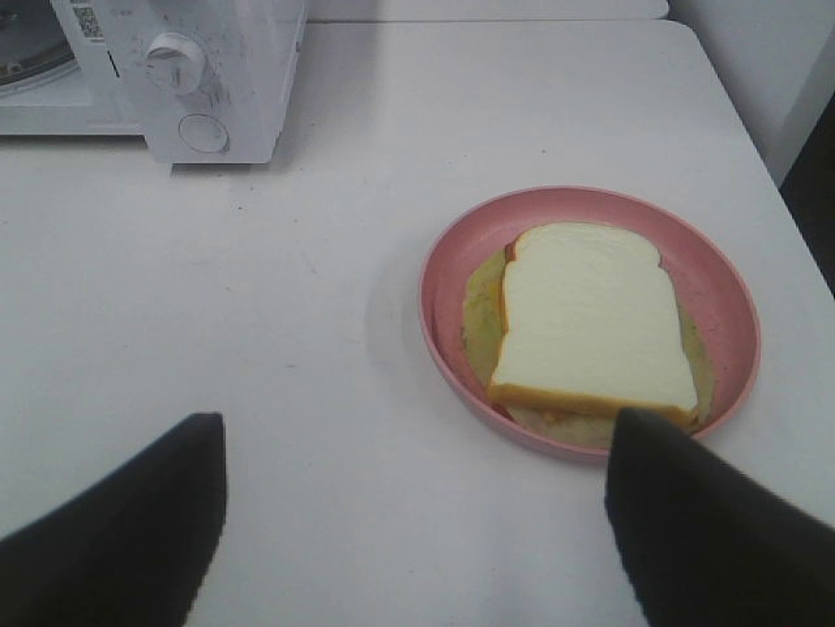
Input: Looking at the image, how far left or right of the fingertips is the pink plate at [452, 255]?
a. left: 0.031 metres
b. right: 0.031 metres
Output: b. right: 0.031 metres
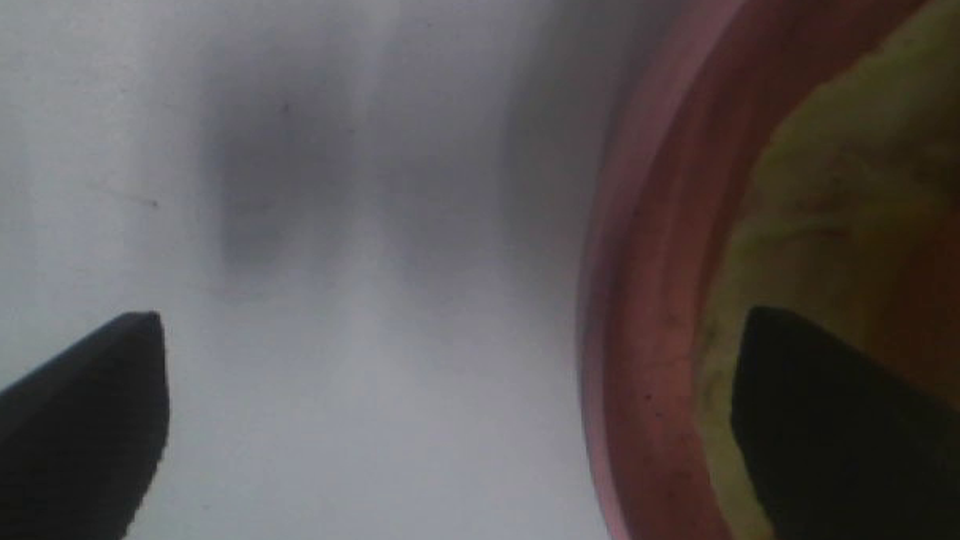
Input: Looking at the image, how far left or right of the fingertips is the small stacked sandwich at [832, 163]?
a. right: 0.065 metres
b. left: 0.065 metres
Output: a. right: 0.065 metres
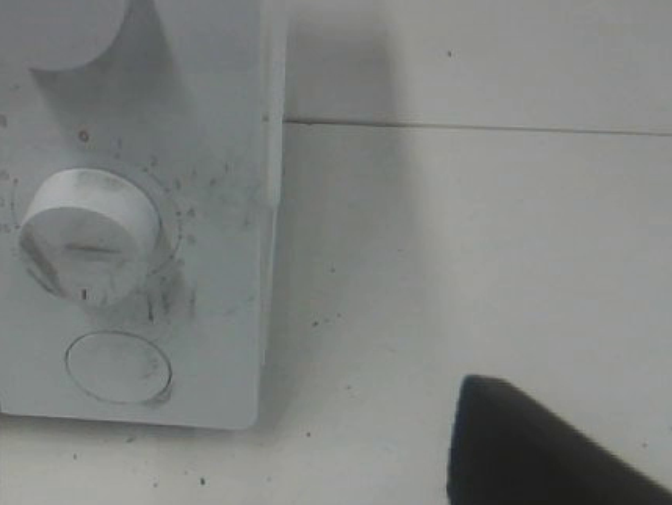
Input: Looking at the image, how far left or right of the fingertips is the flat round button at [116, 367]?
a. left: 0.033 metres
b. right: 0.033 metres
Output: a. left: 0.033 metres
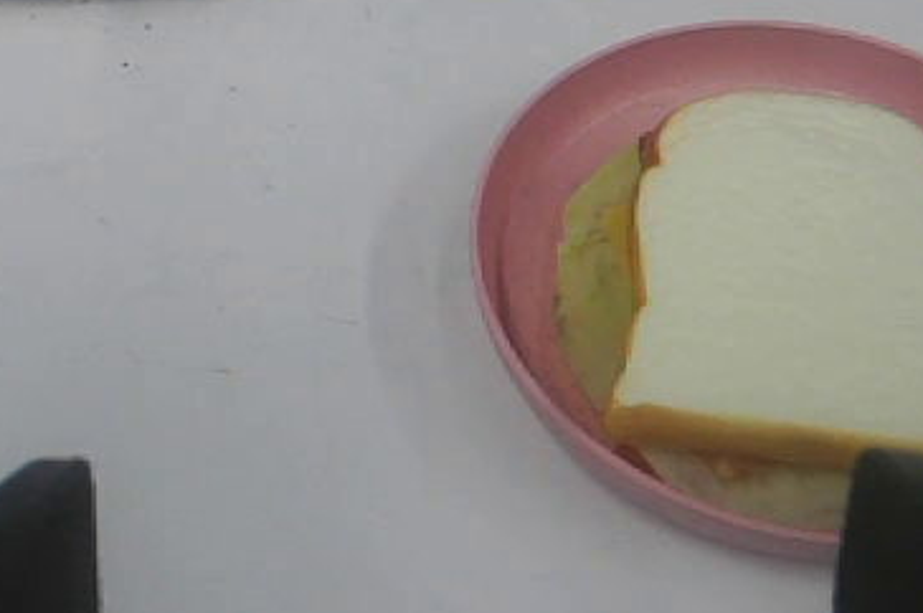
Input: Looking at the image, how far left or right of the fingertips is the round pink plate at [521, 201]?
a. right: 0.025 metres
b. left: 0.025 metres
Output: a. right: 0.025 metres
